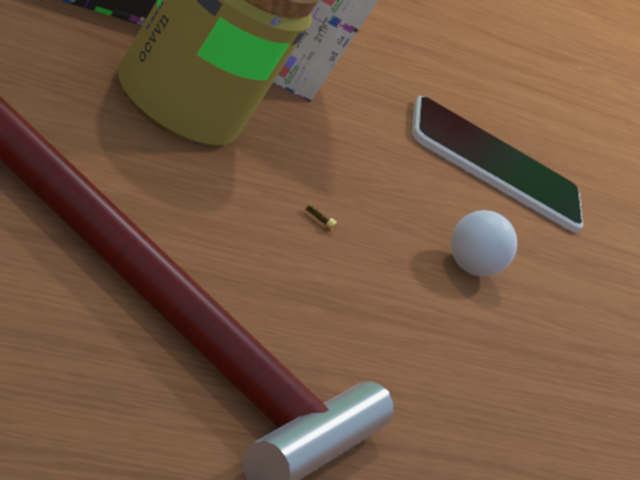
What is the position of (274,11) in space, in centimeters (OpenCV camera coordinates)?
(-2.7, -13.4, 105.6)

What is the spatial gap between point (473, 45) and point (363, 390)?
2.043 feet

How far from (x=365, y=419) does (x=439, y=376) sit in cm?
13.4

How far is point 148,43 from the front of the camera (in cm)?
108.6

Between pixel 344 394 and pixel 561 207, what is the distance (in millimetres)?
431

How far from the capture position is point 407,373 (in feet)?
3.39

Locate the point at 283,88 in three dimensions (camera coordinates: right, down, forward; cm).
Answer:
(-2.5, -10.4, 123.9)

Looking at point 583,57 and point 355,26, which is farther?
point 583,57

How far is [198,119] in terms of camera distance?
1.09 metres

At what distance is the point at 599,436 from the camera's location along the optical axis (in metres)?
1.10

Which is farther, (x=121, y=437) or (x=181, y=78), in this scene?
(x=181, y=78)

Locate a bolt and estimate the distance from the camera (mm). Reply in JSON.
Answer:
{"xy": [321, 217], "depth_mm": 1112}

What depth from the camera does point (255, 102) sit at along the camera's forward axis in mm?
1104

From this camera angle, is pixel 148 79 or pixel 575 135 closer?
pixel 148 79

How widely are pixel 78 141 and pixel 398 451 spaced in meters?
0.26

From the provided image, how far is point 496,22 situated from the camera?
1.58m

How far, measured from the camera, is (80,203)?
3.097 ft

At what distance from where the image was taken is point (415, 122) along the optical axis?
130.0 centimetres
